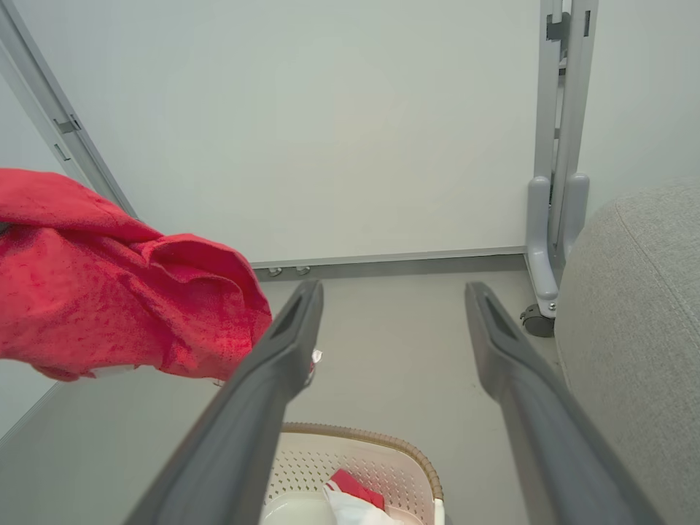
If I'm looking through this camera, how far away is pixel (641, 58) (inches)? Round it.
20
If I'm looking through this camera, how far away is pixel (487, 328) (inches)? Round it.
3
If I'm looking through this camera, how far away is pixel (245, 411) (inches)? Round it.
3
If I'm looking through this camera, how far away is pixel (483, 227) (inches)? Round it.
29
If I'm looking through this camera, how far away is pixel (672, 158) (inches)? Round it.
23
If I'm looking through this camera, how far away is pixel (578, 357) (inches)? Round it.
15
